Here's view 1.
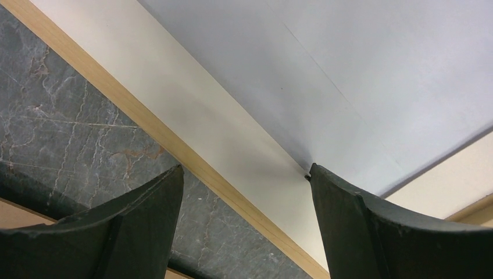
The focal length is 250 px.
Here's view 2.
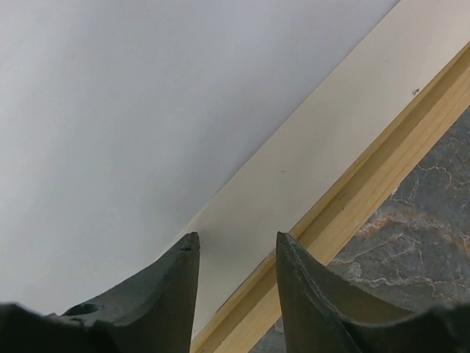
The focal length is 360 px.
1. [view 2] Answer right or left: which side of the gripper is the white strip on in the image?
Right
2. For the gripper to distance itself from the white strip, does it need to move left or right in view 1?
Right
